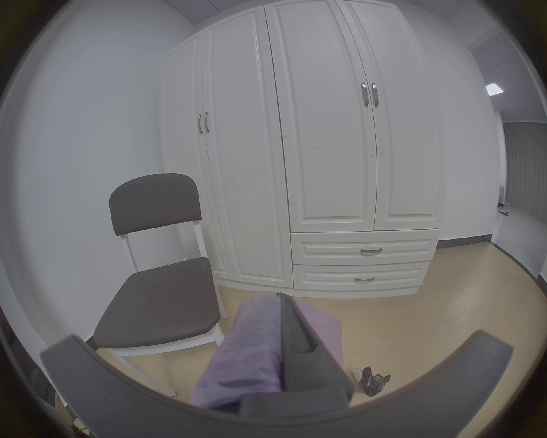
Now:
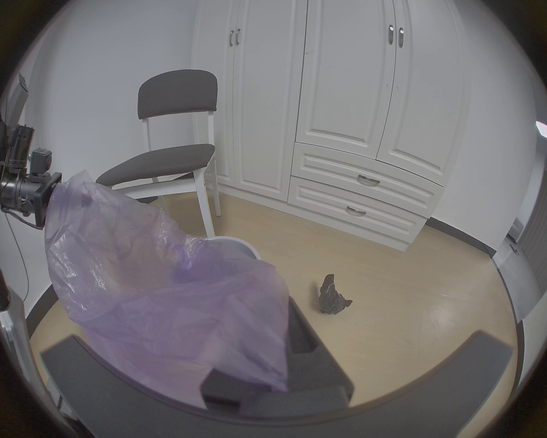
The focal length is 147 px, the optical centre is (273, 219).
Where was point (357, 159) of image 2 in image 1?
[356, 236]
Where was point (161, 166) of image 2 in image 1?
[169, 330]
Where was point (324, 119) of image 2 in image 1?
[316, 205]
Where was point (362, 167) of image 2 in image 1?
[363, 242]
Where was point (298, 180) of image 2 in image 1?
[300, 266]
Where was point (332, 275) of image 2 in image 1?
[368, 368]
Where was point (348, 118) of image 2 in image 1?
[340, 199]
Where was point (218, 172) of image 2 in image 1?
[213, 268]
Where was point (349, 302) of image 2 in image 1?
[388, 377]
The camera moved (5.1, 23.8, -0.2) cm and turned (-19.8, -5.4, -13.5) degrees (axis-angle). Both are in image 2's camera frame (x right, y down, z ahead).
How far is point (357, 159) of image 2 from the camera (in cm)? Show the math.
Same point in image 1: (356, 236)
Lens distortion: too large to triangulate
Estimated depth ~ 59.9 cm
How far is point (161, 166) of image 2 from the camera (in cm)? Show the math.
Same point in image 1: (169, 330)
Lens distortion: too large to triangulate
Estimated depth ~ 32.6 cm
